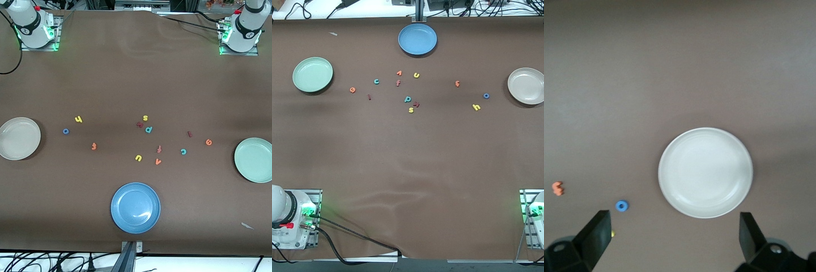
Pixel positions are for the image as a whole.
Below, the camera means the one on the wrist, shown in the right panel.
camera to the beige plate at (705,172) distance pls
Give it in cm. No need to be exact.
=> From the lens, the beige plate at (705,172) is about 48 cm away.
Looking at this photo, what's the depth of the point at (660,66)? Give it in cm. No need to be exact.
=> Looking through the camera, the point at (660,66) is about 47 cm away.
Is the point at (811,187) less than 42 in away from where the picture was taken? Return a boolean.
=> true
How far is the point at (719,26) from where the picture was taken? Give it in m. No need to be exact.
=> From the lens, the point at (719,26) is about 0.45 m away.
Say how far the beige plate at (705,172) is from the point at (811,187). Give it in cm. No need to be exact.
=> distance from the beige plate at (705,172) to the point at (811,187) is roughly 24 cm
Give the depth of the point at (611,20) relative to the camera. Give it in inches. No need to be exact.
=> Along the camera's viewing axis, the point at (611,20) is 18 in out.
